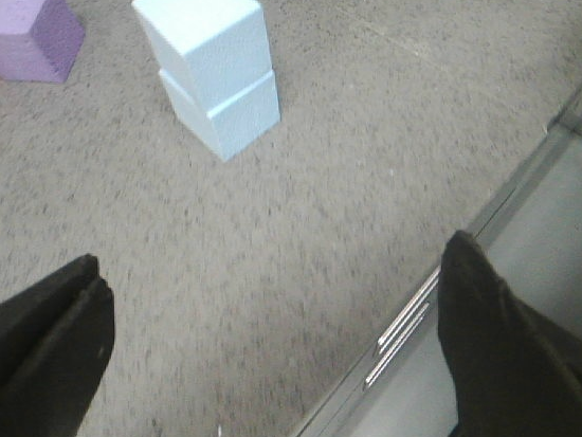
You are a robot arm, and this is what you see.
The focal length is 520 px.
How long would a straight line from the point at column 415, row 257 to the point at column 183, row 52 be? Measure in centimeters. 20.0 centimeters
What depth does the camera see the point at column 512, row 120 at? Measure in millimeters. 400 millimeters
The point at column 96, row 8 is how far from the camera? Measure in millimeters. 486 millimeters
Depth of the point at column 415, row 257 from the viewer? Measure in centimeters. 35.6 centimeters
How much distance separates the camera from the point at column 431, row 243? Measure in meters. 0.360 meters
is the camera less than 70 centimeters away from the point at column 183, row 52 Yep
